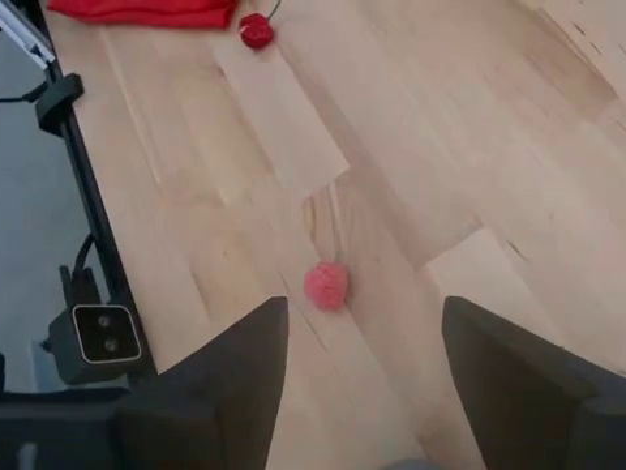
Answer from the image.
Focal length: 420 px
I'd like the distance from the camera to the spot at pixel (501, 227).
0.226 m

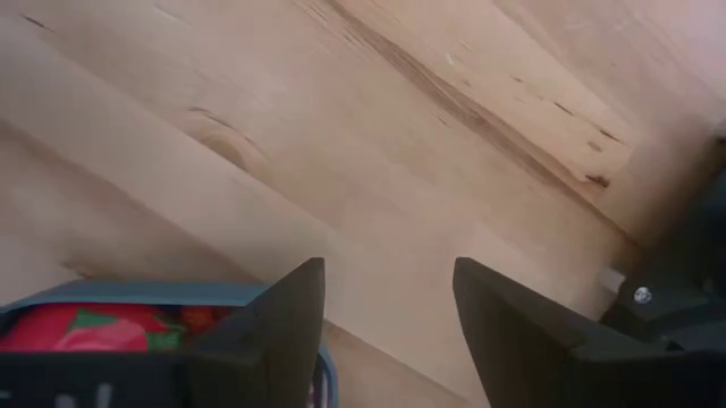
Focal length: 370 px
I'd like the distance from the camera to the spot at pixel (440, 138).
0.192 m

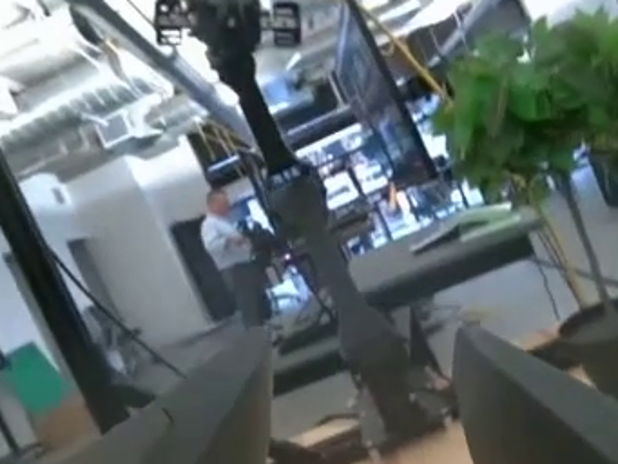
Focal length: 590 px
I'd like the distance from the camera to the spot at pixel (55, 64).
4.631 m

